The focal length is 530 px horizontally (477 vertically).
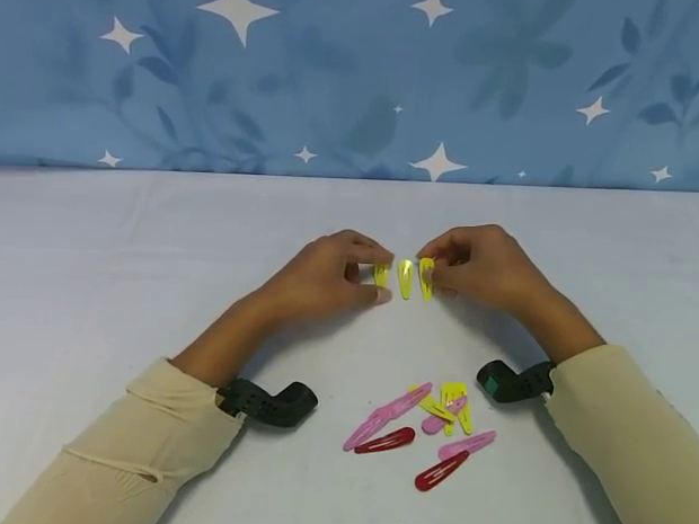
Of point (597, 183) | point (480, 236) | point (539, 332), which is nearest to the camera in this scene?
point (539, 332)

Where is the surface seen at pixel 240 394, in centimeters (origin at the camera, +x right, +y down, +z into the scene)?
(-7.7, 10.5, 37.4)

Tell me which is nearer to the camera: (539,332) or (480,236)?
(539,332)

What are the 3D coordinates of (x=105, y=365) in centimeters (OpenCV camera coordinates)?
(-19.9, 9.5, 44.0)

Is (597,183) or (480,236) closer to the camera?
(480,236)

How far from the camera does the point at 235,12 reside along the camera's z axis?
0.464 meters

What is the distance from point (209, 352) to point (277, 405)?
0.064 m

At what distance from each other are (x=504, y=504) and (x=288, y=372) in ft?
0.653

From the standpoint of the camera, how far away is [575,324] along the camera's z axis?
374 millimetres

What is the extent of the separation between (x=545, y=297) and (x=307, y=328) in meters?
0.200

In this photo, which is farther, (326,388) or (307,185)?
(307,185)

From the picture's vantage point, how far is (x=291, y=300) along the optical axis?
40.6 centimetres

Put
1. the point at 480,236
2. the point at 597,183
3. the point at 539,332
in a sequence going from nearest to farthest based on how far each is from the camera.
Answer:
the point at 539,332
the point at 480,236
the point at 597,183

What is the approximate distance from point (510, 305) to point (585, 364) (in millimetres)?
82

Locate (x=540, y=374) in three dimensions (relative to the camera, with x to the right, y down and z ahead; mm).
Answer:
(143, 94, 382)

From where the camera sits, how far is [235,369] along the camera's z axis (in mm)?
381

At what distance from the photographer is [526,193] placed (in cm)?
60.9

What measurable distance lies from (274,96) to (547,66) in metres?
0.253

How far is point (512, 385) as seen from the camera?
0.392 m

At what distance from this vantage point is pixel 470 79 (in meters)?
0.492

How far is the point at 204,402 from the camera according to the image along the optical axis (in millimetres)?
348

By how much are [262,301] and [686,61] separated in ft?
1.453

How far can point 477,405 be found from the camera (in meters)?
0.410
